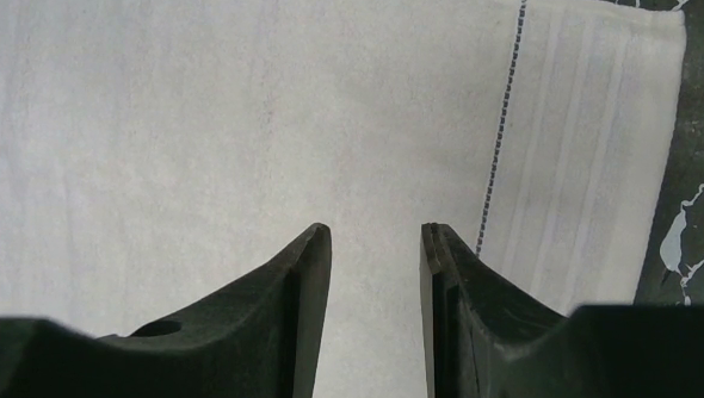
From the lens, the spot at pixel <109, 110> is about 13.7 in away.
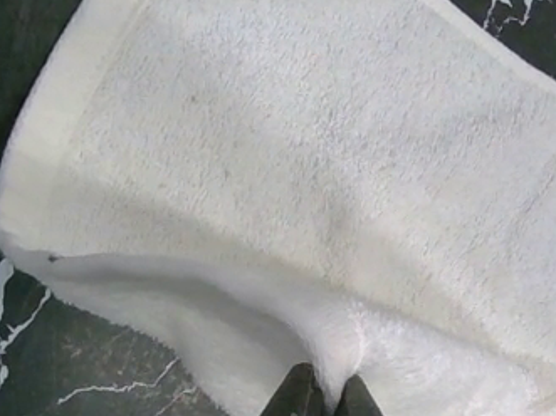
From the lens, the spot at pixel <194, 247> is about 9.7 in away.
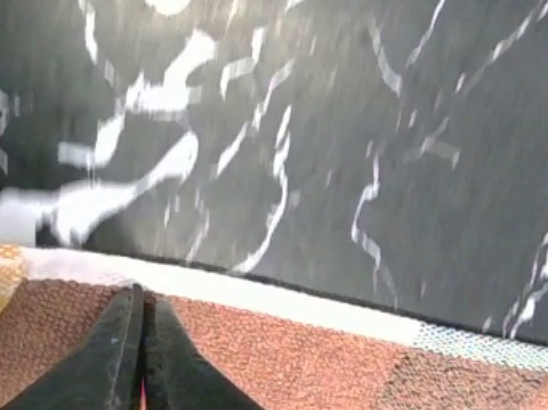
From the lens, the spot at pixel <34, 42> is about 4.7 in away.
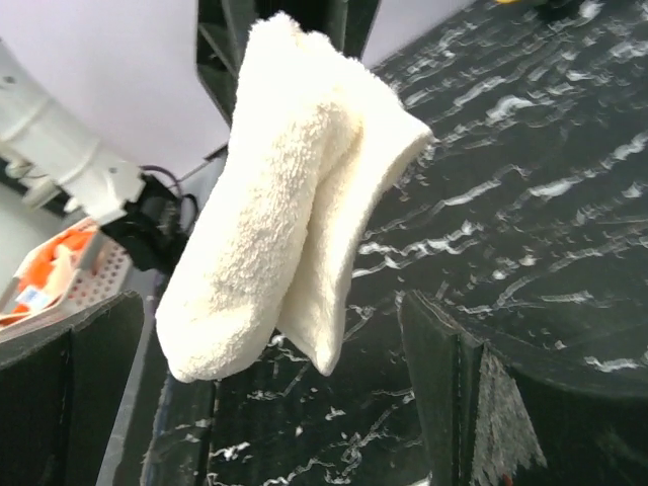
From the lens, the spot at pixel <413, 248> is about 15.8 in away.
